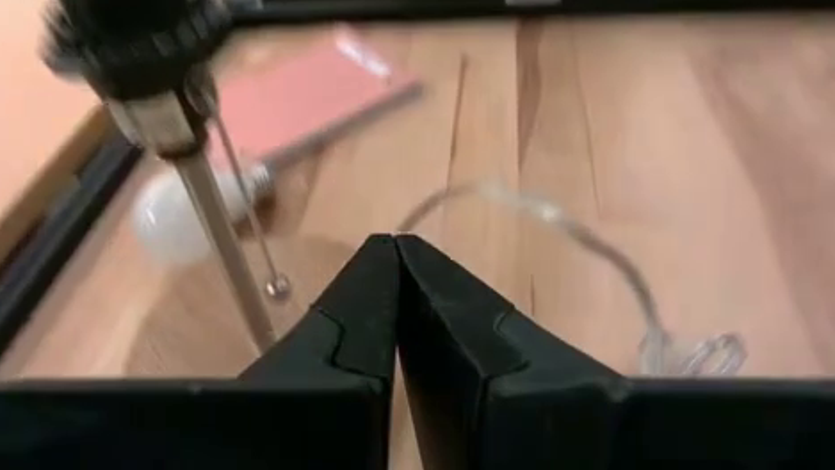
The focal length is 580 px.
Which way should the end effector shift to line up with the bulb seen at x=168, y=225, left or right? It's left for the bulb seen at x=168, y=225.
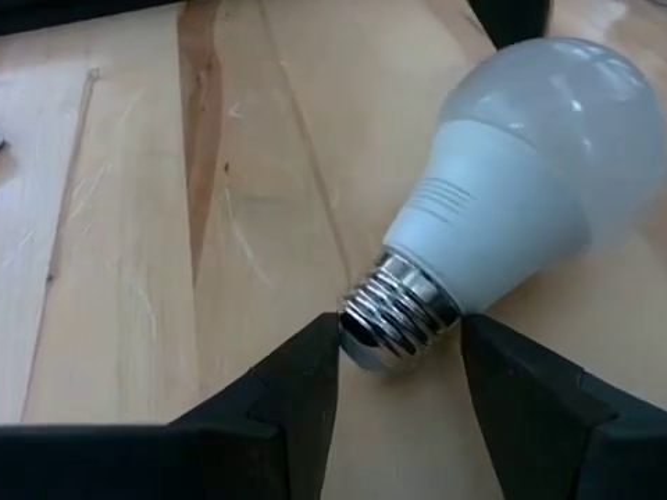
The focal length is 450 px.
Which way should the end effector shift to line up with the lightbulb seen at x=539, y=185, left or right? It's right for the lightbulb seen at x=539, y=185.
